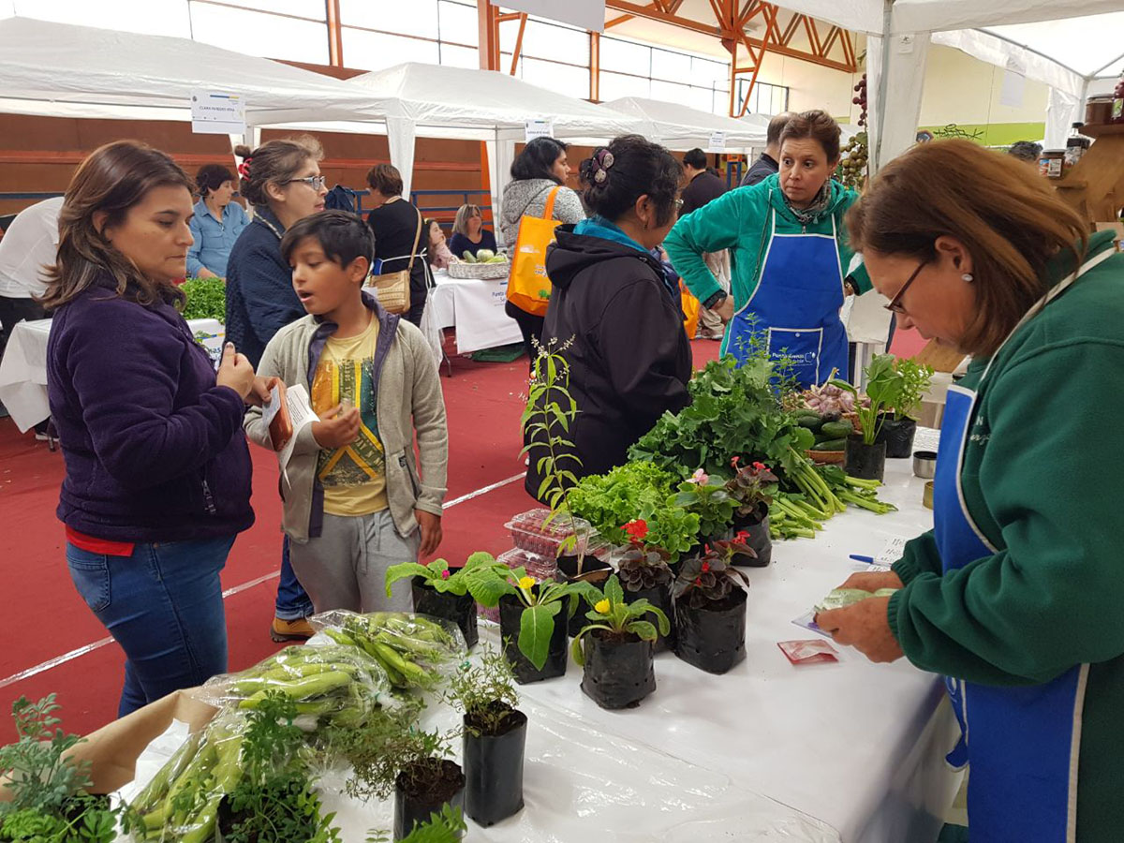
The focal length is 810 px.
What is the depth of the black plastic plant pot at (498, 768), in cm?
108.1
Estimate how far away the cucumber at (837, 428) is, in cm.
244.7
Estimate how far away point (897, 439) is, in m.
2.568
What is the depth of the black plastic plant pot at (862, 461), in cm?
236.9
